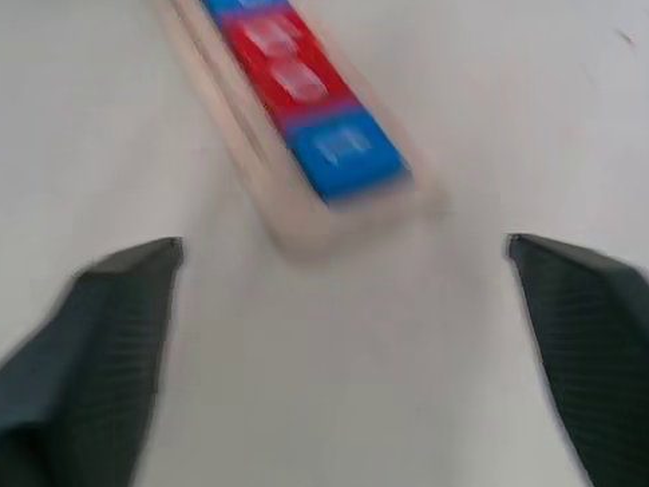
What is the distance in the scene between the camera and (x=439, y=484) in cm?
13.0

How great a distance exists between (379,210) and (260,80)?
0.07 meters

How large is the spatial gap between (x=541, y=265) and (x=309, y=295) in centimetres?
7.8

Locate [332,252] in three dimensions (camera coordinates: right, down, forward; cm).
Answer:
(0.2, 0.3, 16.7)

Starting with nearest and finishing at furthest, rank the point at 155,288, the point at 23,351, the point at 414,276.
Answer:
the point at 23,351 → the point at 155,288 → the point at 414,276

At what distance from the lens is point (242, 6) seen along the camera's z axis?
21.2cm

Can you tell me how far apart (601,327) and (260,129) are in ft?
0.46

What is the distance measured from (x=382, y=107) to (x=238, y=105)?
0.05 meters

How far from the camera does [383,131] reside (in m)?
0.19

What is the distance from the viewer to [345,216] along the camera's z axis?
17.4 cm

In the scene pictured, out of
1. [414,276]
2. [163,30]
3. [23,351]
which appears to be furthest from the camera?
[163,30]

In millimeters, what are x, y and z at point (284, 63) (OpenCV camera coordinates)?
(-15, -68, 196)

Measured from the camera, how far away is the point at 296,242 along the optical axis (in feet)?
0.55

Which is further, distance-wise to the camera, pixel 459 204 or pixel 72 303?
pixel 459 204

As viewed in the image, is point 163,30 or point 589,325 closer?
point 589,325

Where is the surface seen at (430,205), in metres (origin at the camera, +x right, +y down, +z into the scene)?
(0.035, -0.013, 0.176)

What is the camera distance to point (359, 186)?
172mm

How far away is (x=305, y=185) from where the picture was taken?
17.9 cm

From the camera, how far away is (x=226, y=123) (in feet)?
0.63

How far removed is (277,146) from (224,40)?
0.06m

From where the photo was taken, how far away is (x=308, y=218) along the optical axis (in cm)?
17.3

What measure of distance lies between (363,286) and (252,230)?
0.04 meters

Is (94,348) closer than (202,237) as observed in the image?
Yes
